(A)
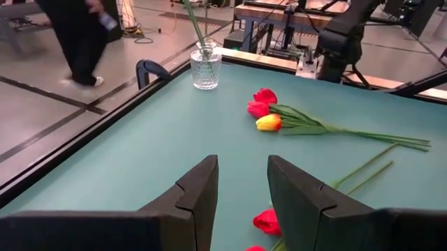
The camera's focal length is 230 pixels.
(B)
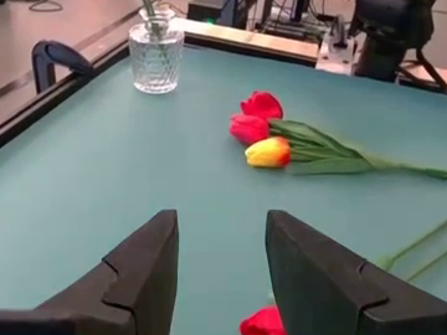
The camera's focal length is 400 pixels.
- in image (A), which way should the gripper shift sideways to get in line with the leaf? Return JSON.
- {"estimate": "right"}
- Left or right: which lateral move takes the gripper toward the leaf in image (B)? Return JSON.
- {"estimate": "right"}
